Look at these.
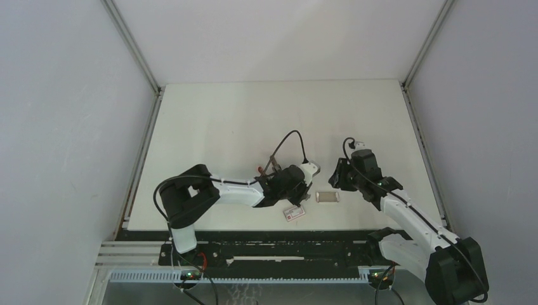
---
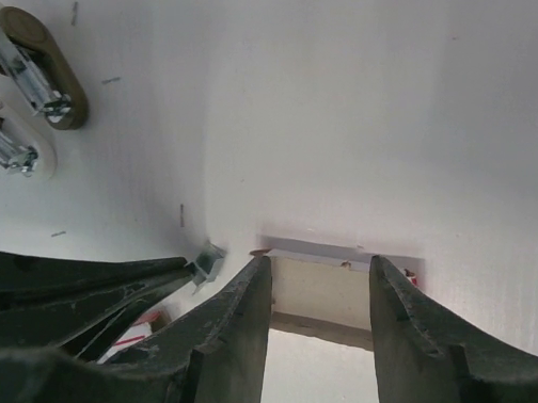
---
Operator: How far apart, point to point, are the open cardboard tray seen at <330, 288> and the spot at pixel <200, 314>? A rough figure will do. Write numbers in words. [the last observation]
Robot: Thirteen centimetres.
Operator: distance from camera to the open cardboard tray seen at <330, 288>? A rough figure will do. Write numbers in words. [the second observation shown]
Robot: Twenty-one centimetres.
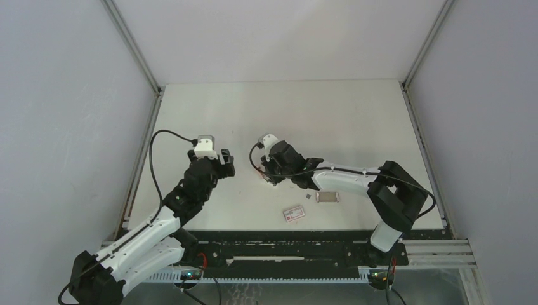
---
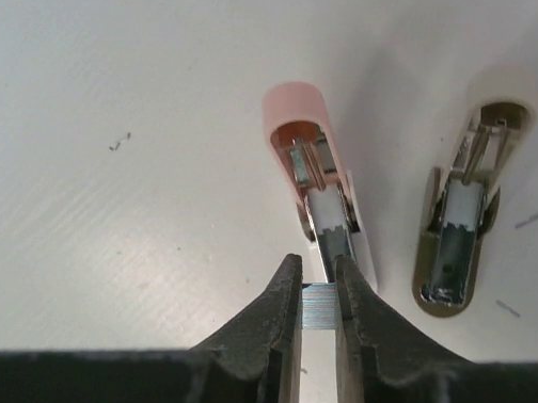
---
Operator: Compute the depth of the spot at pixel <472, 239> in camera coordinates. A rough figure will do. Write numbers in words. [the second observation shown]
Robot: Eighteen centimetres.
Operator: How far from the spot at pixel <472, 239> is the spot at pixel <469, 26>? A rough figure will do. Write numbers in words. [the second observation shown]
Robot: Eight centimetres.
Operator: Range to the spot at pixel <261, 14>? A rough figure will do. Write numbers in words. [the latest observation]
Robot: Twenty-two centimetres.
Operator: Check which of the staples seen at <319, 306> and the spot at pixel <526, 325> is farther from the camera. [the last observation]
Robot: The spot at pixel <526, 325>.
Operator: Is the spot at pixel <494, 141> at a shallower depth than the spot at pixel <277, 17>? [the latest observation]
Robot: Yes.
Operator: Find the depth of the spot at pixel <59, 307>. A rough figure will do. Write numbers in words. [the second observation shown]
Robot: Eighteen centimetres.
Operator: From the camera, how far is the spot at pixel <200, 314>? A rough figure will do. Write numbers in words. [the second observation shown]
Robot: Ten centimetres.
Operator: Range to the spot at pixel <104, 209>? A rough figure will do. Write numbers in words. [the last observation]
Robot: Twenty-four centimetres.
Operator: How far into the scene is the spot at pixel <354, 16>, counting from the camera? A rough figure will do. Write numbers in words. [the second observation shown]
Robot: Nineteen centimetres.
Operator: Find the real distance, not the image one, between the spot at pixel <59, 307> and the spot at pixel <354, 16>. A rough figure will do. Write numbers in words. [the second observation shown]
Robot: Sixteen centimetres.
